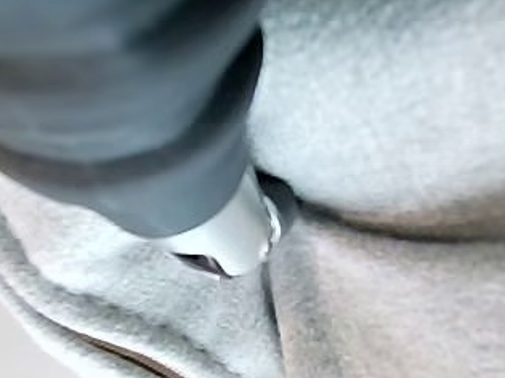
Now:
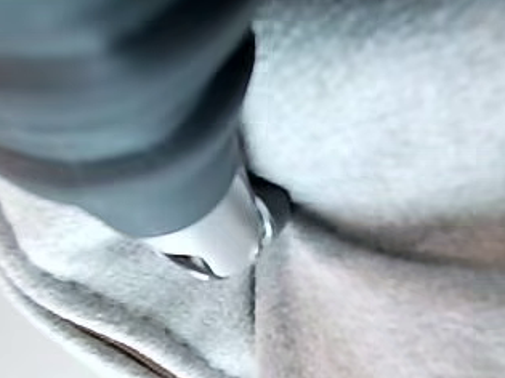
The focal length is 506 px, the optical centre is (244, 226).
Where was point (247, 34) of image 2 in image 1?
on the gripper
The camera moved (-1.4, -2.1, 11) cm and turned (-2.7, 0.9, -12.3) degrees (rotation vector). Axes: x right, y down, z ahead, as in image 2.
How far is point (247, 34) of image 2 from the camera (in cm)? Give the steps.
In image 1: it moves with the camera, so can't triangulate
Estimated depth ≈ 7.3 cm
